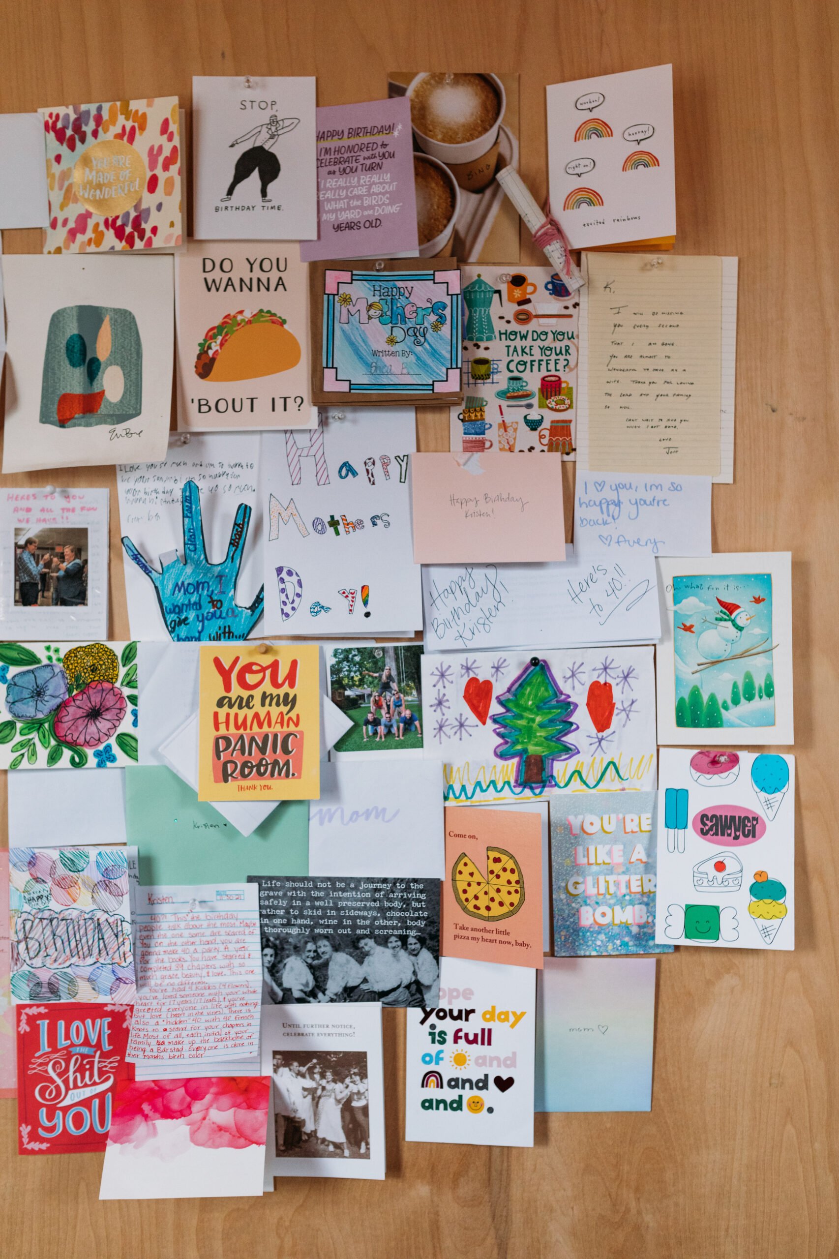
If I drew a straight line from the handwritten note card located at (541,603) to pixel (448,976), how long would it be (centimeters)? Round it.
36 cm or so.
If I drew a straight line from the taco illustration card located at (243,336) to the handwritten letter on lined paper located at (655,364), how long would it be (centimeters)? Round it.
38 cm or so.
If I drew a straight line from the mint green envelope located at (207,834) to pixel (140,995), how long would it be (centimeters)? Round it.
16 cm or so.
